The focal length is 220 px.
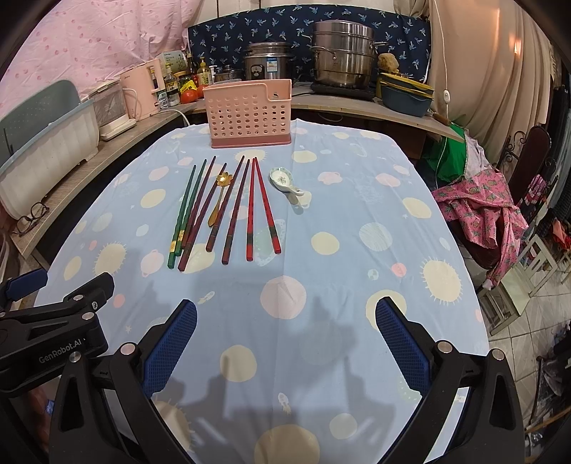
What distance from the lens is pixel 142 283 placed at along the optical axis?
0.224m

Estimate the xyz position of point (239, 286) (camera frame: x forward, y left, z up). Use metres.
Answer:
(0.227, 0.050, -0.049)

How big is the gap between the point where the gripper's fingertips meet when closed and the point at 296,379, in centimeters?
9.1

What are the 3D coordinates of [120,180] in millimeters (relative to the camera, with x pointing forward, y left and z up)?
(386, 380, 136)

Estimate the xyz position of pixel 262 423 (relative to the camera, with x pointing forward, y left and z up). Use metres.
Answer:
(0.135, 0.021, -0.152)

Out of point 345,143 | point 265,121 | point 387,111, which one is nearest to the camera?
point 265,121

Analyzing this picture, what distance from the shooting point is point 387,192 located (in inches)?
13.42

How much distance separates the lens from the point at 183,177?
37.3cm

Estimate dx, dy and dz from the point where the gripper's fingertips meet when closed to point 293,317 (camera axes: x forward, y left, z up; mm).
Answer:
(74, -5, -38)

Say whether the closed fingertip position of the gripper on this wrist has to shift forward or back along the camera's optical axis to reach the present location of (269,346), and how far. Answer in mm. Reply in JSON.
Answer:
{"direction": "forward", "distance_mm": 55}

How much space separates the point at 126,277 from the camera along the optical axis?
228 millimetres

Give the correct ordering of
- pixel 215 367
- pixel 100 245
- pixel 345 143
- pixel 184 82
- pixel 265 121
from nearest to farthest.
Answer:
pixel 215 367 < pixel 100 245 < pixel 265 121 < pixel 345 143 < pixel 184 82

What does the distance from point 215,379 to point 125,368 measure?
134mm

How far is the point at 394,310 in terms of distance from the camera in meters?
0.092

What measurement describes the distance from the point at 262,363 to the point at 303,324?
0.176 ft

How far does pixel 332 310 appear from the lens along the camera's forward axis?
8.19 inches

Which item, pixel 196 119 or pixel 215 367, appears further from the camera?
pixel 196 119

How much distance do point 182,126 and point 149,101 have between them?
8.26 inches

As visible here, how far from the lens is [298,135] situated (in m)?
0.500

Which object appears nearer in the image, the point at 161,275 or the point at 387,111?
the point at 161,275

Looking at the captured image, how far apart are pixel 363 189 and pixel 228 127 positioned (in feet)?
1.038

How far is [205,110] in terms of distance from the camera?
2.400 ft

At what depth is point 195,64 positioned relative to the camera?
969mm

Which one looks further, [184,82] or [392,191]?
[184,82]

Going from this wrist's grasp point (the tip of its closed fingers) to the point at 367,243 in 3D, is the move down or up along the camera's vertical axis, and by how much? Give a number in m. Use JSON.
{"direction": "up", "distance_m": 0.031}

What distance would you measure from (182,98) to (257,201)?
899mm

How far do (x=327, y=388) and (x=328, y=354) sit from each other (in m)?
0.032
